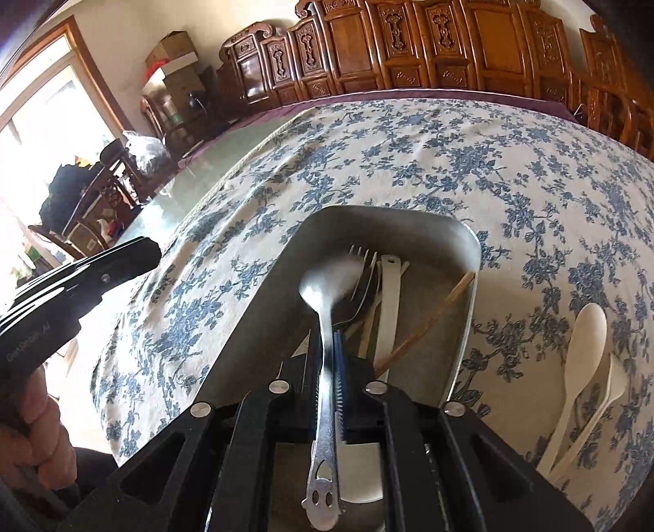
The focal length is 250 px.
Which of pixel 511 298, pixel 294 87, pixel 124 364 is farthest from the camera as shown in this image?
pixel 294 87

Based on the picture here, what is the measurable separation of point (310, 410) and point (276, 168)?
1.221 ft

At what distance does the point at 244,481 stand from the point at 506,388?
0.499ft

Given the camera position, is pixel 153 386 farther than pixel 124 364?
No

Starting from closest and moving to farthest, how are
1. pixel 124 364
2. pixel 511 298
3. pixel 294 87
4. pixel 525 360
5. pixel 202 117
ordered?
pixel 525 360
pixel 511 298
pixel 124 364
pixel 294 87
pixel 202 117

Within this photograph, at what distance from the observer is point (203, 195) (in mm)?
437

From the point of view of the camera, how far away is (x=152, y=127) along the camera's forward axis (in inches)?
52.18

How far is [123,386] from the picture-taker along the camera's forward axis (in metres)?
0.212

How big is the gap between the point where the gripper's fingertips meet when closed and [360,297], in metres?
0.043

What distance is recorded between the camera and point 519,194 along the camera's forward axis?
194 mm

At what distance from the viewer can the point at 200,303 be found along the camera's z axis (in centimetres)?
24.7

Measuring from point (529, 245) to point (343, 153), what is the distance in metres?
0.280

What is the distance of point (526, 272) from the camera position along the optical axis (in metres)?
0.152

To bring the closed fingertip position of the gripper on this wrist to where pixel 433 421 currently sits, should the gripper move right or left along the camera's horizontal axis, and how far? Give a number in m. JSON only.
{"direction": "right", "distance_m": 0.034}

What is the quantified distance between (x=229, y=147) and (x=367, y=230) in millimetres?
611

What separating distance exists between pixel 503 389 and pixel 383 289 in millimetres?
109

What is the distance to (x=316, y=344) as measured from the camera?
110mm

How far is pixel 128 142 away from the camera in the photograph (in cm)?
120.3

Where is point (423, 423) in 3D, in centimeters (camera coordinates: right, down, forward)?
(3.1, 4.6, 6.6)

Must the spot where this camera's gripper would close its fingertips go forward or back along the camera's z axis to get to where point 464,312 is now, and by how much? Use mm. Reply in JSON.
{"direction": "forward", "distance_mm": 24}

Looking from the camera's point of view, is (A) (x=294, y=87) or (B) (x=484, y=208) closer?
(B) (x=484, y=208)

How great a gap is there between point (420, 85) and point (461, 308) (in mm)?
1164

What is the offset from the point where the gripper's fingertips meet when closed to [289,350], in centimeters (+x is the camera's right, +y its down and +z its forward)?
(-2.8, 1.9, 5.3)

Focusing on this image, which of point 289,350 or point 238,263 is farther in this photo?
point 238,263

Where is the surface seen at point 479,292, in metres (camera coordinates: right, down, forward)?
(0.113, 0.012, 0.160)

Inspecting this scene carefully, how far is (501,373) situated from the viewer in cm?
12.2

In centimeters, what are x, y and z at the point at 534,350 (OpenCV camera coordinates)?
(13.9, 5.0, 12.0)
